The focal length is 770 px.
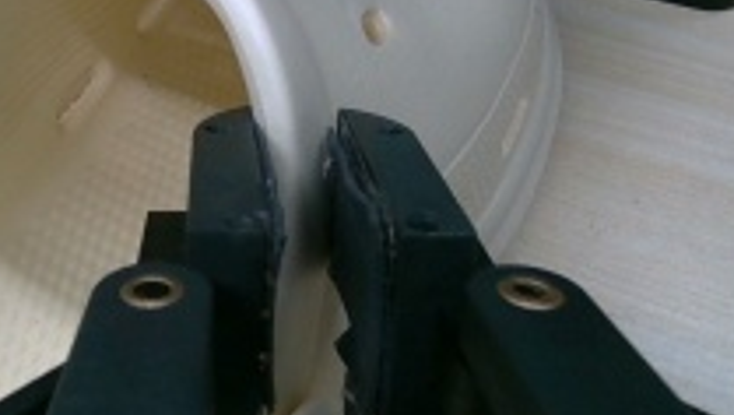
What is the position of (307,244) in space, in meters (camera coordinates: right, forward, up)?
(-0.008, 0.094, -0.004)

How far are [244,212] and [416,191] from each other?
1.9cm

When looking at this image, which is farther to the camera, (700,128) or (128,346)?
(700,128)

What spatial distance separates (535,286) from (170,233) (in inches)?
1.51

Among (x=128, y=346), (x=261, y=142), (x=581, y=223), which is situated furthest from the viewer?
(x=581, y=223)

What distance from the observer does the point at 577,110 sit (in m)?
0.209

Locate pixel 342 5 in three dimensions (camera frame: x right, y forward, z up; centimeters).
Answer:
(-0.4, 13.3, 3.5)

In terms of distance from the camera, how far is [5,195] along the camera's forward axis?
0.479 ft

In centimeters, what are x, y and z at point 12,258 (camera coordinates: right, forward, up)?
(-7.3, 15.0, -1.1)

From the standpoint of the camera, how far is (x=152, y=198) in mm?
165

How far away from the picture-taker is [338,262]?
9.1cm

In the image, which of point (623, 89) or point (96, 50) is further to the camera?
point (623, 89)

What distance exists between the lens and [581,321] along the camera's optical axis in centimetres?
6.9

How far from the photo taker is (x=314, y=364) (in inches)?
3.81

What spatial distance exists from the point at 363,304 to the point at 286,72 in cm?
3.0

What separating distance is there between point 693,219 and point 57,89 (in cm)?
14.8

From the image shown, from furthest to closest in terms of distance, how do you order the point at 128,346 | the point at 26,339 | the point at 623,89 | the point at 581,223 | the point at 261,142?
the point at 623,89 > the point at 581,223 > the point at 26,339 > the point at 261,142 > the point at 128,346

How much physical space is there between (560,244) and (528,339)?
0.127m

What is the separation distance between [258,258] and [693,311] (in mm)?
135

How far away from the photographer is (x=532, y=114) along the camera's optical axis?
18.4cm

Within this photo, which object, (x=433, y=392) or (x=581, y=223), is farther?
(x=581, y=223)

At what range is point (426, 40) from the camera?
0.480 feet

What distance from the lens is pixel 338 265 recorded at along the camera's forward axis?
0.299 ft
